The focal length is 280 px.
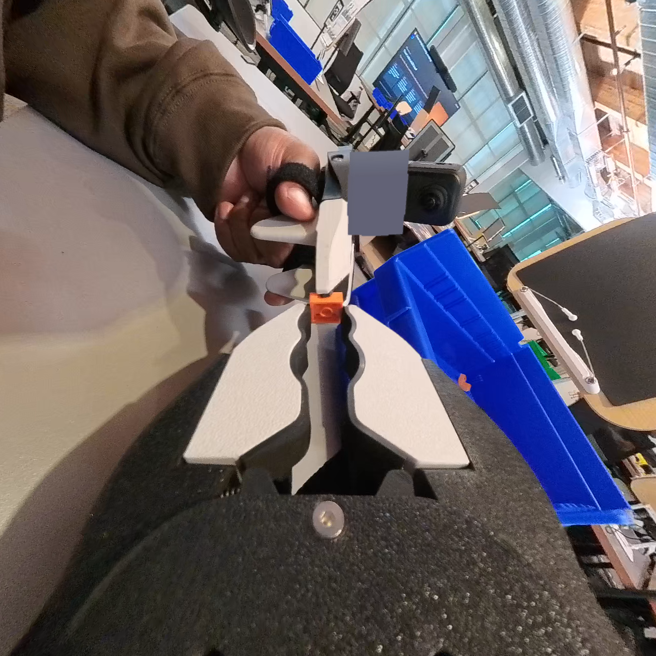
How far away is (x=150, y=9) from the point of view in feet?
0.640

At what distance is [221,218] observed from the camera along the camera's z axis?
0.209m

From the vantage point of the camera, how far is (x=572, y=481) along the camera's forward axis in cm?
31.6

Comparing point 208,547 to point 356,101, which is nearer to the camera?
point 208,547

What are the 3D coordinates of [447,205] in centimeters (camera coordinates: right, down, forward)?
(9.5, -9.7, 21.8)

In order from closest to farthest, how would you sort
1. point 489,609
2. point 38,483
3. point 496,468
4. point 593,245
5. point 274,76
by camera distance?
point 489,609
point 496,468
point 38,483
point 593,245
point 274,76

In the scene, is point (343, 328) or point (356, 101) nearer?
point (343, 328)

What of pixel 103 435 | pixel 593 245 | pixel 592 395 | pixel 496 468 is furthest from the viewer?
pixel 593 245

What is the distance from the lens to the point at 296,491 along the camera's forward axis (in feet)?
0.613

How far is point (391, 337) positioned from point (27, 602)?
160 millimetres

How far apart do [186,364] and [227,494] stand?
0.139m

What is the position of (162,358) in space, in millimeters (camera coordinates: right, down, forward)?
(-103, 19, 171)

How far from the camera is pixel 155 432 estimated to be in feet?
0.225

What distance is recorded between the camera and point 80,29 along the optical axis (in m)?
0.176

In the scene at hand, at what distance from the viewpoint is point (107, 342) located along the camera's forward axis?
15.5 cm

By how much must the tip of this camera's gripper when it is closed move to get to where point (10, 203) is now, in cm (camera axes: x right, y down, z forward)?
(-18.2, -6.3, 1.3)

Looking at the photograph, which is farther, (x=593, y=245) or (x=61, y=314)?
(x=593, y=245)

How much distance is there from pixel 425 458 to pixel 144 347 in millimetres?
170

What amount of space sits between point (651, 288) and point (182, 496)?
675 millimetres

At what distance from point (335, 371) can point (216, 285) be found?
0.447 feet

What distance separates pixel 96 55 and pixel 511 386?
0.538 m

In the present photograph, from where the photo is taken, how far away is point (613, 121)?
430.6 cm

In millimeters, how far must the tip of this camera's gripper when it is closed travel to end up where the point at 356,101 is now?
5247

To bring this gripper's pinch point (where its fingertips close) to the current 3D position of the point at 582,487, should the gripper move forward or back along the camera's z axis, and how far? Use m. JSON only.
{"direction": "forward", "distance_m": 0.164}

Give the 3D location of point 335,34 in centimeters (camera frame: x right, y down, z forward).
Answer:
(4.5, -188.6, 177.0)

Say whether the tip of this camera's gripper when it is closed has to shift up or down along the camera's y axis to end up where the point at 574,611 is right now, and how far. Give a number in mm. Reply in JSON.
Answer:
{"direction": "down", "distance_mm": 53}

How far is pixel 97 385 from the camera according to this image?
5.61 inches
